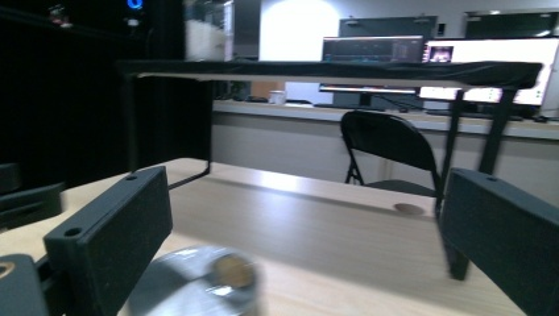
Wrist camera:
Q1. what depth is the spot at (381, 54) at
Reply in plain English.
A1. Measured from the camera, the spot at (381, 54) is 1.78 meters away.

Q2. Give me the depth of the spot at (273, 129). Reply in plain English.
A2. The spot at (273, 129) appears at a camera distance of 1.80 meters.

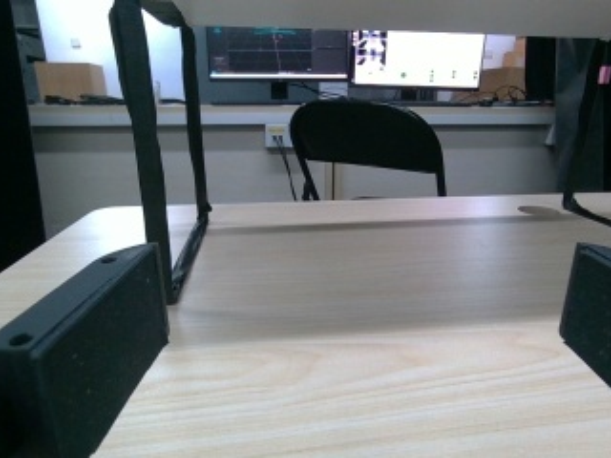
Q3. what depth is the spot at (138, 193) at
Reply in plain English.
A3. Measured from the camera, the spot at (138, 193) is 1.57 meters away.

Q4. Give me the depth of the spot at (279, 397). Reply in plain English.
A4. The spot at (279, 397) appears at a camera distance of 0.22 meters.

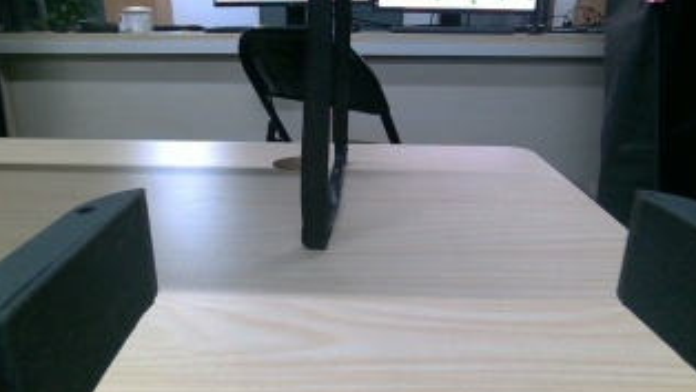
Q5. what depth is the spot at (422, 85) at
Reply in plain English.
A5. Measured from the camera, the spot at (422, 85) is 1.57 meters away.

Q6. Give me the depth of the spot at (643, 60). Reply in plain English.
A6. The spot at (643, 60) appears at a camera distance of 1.17 meters.

